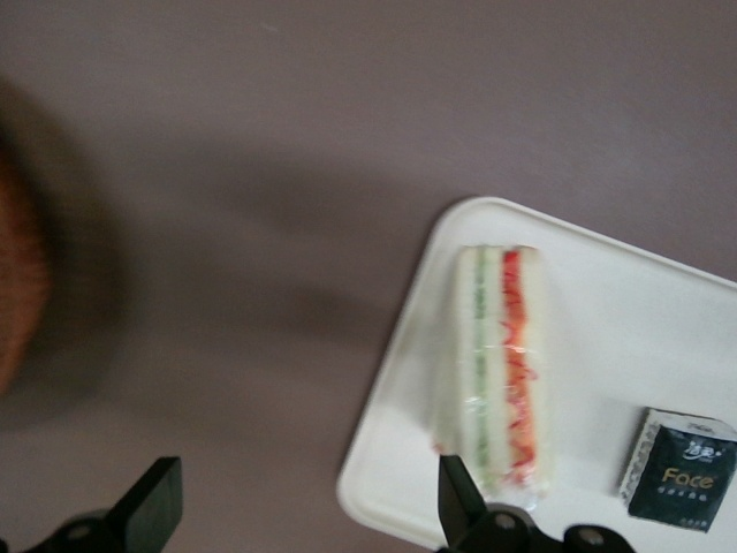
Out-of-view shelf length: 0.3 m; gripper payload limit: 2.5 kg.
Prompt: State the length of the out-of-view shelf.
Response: 0.3 m

Prompt: Estimate the camera's range to the small black packet at (679, 454). Answer in inches.
Response: 11.0 inches

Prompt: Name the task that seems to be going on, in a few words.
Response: Picking up or placing items on a tray

Prompt: what depth is the point at (13, 278) at
Answer in inches.
Response: 10.9 inches

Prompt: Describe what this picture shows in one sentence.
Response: A wrapped sandwich and a small black packet lie on a white tray on a greyish-brown surface, with black gripper fingers at the bottom edge and a blurry reddish-brown object at the left.

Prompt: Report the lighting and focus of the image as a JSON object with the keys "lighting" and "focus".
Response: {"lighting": "dim, with soft shadows", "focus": "slightly soft"}

